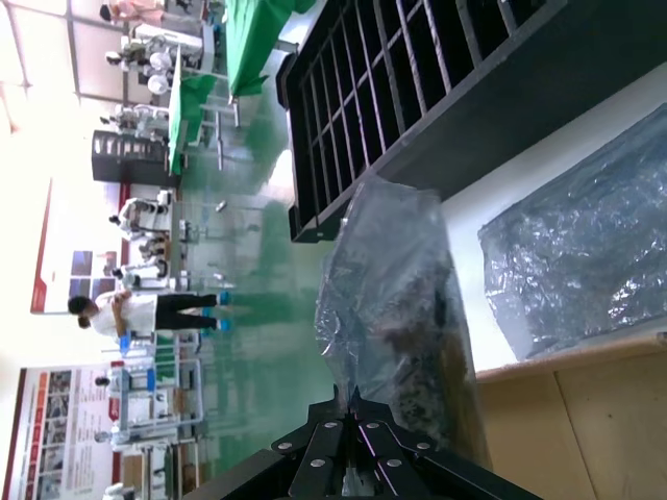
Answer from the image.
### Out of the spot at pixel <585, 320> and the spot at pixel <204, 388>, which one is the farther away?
The spot at pixel <204, 388>

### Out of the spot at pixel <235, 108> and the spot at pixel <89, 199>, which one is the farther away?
The spot at pixel <89, 199>

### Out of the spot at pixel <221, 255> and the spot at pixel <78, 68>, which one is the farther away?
The spot at pixel <78, 68>

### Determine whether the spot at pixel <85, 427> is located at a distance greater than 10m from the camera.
No

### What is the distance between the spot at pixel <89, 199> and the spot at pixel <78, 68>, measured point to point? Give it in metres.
About 2.20m

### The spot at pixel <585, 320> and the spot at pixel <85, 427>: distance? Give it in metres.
About 7.46m

